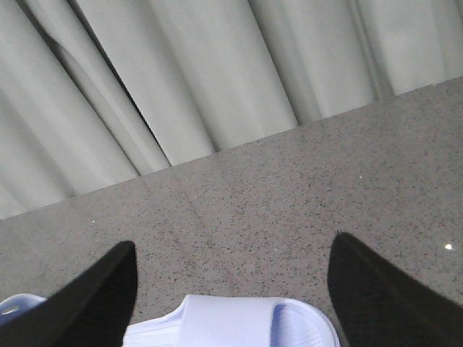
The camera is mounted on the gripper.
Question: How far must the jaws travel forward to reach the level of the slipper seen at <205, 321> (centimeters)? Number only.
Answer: 13.0

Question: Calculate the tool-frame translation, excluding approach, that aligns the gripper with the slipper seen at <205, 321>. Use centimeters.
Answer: 2.3 to the left / 15.0 down

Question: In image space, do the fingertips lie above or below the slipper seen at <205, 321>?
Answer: above

